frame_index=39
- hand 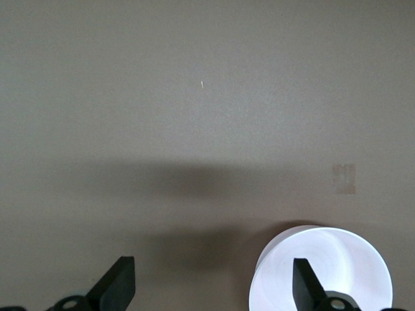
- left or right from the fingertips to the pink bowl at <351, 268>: Right
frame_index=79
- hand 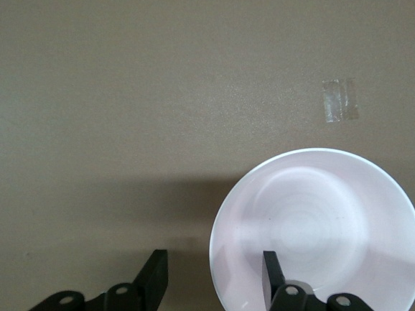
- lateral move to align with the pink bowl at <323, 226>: 3.0 in to the right
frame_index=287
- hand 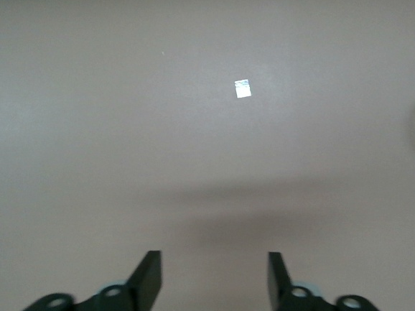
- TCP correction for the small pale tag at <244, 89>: 1.2 in to the right and 6.2 in up
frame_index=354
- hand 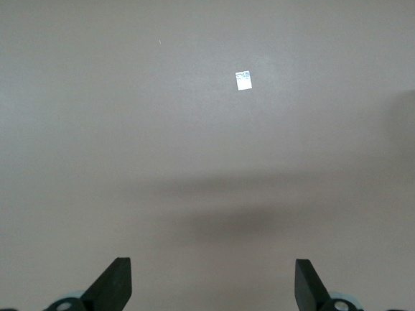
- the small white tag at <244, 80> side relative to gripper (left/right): Right
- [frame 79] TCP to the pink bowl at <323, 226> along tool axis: 1.3 in
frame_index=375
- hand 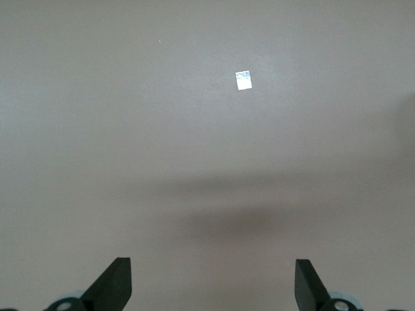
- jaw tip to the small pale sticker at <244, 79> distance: 15.0 in
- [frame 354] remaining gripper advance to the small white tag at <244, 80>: 13.4 in
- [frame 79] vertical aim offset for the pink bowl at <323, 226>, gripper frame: 0.4 in up
